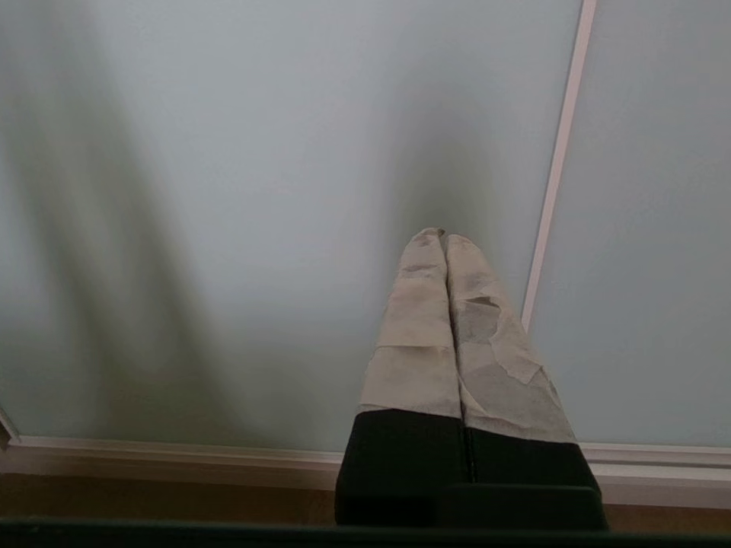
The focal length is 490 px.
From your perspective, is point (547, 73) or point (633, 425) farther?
point (633, 425)

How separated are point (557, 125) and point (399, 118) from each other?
0.512ft

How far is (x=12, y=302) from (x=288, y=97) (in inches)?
19.22

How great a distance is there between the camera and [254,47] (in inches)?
18.34

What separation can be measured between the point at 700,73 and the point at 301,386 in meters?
0.609

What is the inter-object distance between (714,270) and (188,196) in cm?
61.2

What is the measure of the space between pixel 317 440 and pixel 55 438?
45.0cm

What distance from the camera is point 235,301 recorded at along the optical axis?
25.37 inches

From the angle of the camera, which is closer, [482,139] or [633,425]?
[482,139]

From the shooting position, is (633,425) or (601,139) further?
(633,425)

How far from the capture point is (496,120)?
47.8 cm

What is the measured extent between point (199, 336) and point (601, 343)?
0.540 m

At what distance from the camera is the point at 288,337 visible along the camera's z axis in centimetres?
67.1

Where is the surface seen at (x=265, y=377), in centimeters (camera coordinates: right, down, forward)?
(-14.5, 15.2, 72.0)

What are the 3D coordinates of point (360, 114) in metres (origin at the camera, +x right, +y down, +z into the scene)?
(-0.005, -0.159, 0.491)

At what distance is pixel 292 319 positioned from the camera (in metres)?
0.652

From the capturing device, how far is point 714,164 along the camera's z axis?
47.5cm

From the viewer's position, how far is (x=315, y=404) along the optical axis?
74.4cm

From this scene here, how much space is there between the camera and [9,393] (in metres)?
0.787

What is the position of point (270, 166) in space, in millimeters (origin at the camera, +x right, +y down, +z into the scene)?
(-102, -115, 532)

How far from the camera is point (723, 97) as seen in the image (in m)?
0.439
